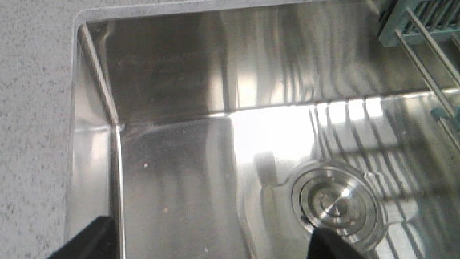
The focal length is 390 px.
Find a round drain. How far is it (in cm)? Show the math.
Pixel: (332, 197)
Opposite edges: (293, 186), (380, 216)
Size in the image = √((380 − 293)² + (216 − 186)²) = 92 px
Physical size ≈ 11.7 cm
Depth = focal length × physical size / size in the image = 390 × 11.7 / 92 = 49.6 cm
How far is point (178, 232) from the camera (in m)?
0.483
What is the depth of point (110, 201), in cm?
47.8
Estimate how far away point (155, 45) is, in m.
0.456
